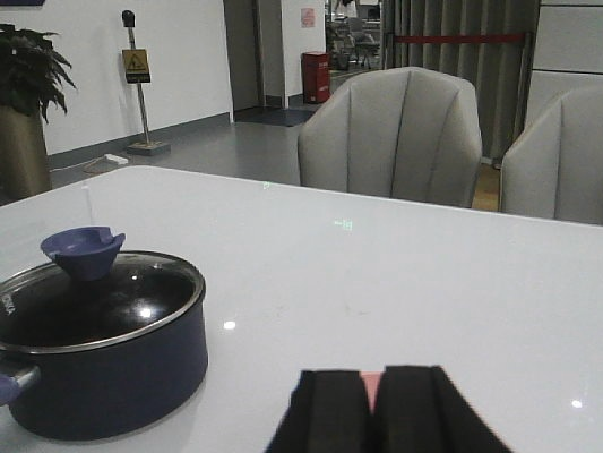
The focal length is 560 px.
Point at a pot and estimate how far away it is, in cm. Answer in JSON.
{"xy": [104, 353], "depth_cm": 39.5}
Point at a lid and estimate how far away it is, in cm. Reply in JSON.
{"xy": [53, 312], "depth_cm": 43.5}
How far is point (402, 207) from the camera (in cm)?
94.6
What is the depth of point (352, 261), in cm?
74.7
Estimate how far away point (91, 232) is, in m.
0.461
